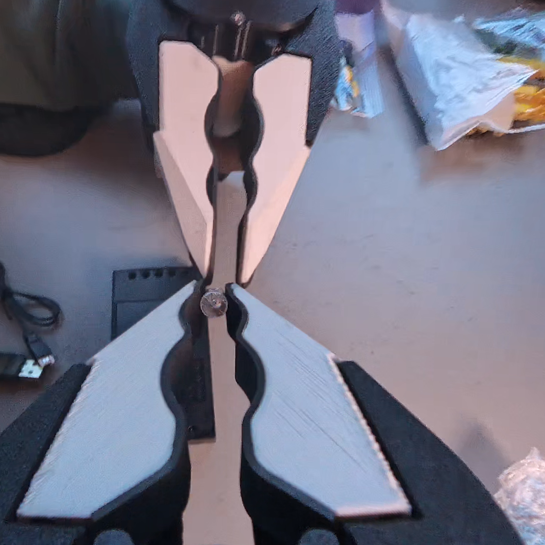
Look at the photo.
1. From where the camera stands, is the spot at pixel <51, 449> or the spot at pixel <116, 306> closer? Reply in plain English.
The spot at pixel <51, 449>.
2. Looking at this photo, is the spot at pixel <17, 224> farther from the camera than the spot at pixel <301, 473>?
yes
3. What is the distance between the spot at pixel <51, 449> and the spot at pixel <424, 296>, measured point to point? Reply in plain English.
~25.7 cm
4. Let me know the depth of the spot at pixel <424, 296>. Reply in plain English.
Close to 28.1 cm.
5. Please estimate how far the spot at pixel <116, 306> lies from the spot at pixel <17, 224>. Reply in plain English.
Roughly 11.1 cm in a straight line.
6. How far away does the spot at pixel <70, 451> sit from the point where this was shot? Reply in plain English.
It's 6.5 cm away.
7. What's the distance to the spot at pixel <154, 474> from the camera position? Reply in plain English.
6.3 cm or so.
